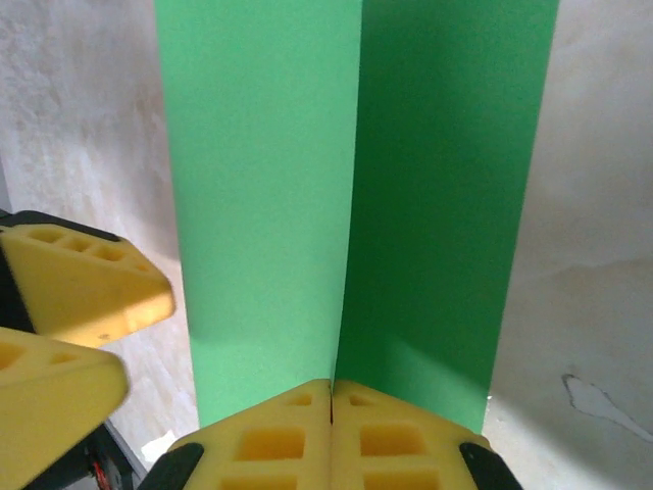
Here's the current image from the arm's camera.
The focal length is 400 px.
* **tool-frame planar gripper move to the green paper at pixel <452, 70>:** 0.026 metres right, then 0.070 metres up
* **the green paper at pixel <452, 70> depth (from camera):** 0.083 metres
